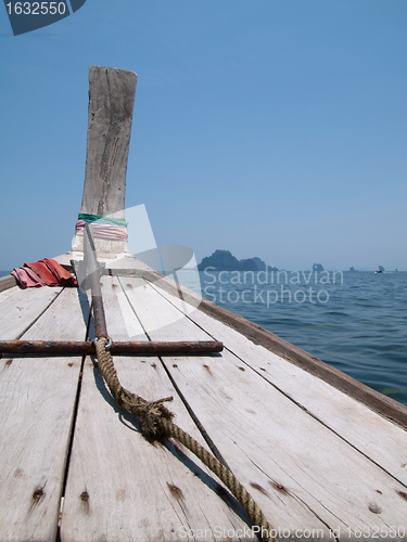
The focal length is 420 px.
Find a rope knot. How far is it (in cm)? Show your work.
Pixel: (155, 418)
Endpoints: (150, 439), (161, 399)
Span in pixels = √((161 − 150)² + (439 − 399)²) = 41 px
Physical span ≈ 9.6 cm
Depth = focal length × physical span ÷ span in pixels = 420 × 9.6 ÷ 41 = 98.3 cm
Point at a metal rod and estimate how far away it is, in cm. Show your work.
Pixel: (94, 282)
Endpoints: (86, 223), (102, 336)
Span in pixels = √((102 − 86)² + (336 − 223)²) = 114 px
Physical span ≈ 42.0 cm
Depth = focal length × physical span ÷ span in pixels = 420 × 42.0 ÷ 114 = 154.7 cm
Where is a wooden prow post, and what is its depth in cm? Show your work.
Pixel: (106, 149)
Endpoints: (102, 253), (113, 68)
Span in pixels = √((113 − 102)² + (253 − 68)²) = 185 px
Physical span ≈ 115.1 cm
Depth = focal length × physical span ÷ span in pixels = 420 × 115.1 ÷ 185 = 261.3 cm
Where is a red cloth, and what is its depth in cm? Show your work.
Pixel: (51, 273)
Endpoints: (24, 263), (76, 284)
Span in pixels = √((76 − 24)² + (284 − 263)²) = 56 px
Physical span ≈ 27.8 cm
Depth = focal length × physical span ÷ span in pixels = 420 × 27.8 ÷ 56 = 208.5 cm
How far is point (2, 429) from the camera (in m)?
0.956
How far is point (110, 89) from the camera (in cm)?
255.6
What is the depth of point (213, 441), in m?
0.963
